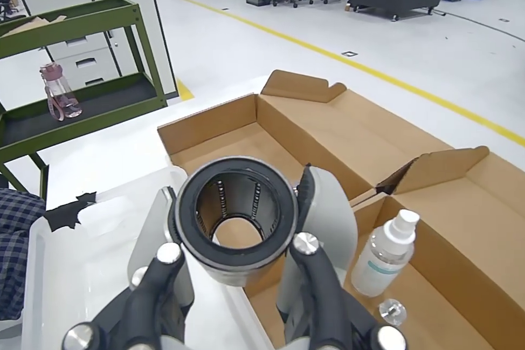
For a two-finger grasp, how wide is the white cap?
0.9 in
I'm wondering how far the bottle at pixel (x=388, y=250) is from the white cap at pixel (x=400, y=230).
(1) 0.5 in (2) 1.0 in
2
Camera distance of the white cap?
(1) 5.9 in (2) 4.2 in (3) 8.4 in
3
